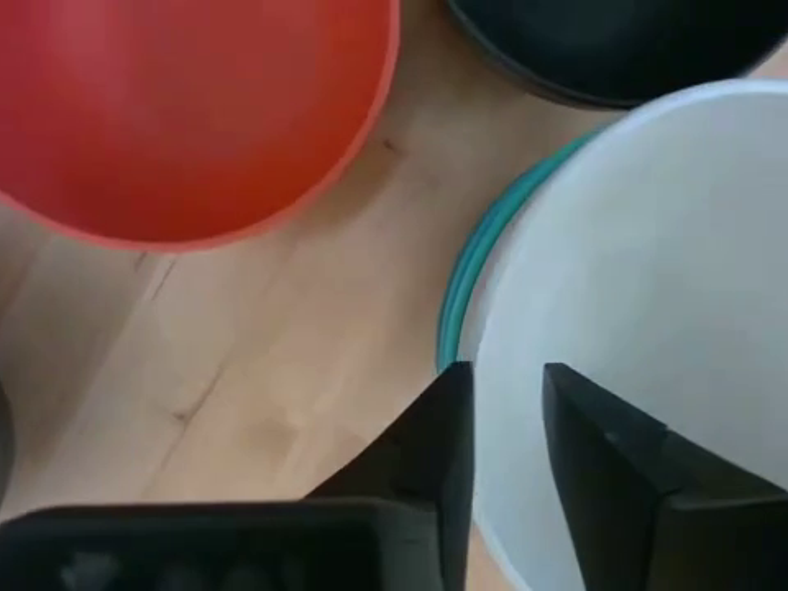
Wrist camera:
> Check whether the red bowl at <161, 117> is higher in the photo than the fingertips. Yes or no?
yes
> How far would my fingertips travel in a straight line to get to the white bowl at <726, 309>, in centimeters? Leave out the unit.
12.2
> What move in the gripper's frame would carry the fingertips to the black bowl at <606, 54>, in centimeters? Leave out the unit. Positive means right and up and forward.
[5.1, 7.2, 16.6]
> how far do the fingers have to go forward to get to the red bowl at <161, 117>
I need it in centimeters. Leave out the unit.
13.1
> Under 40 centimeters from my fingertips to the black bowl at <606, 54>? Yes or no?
yes
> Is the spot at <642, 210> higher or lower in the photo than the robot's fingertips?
higher
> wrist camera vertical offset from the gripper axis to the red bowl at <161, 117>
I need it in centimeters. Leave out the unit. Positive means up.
4.7
